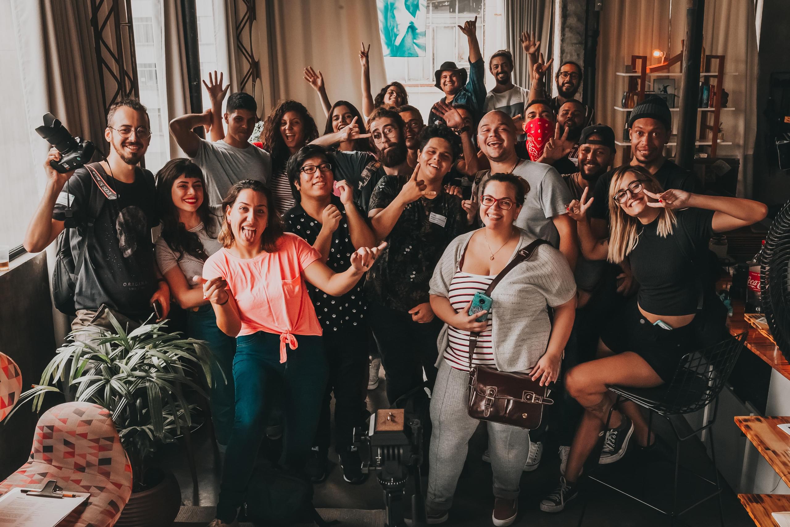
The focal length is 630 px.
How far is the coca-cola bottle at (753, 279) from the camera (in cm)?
300.2
